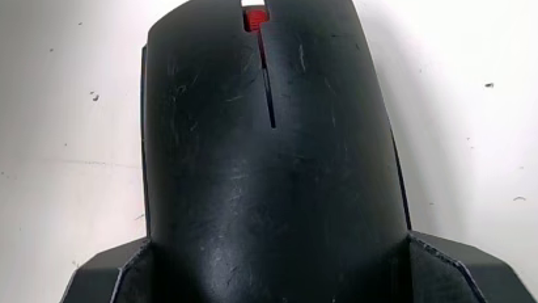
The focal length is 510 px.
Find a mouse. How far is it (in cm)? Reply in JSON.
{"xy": [278, 224], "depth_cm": 8.8}
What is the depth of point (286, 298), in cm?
8.4
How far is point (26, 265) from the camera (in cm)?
13.6
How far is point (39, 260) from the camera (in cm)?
13.7
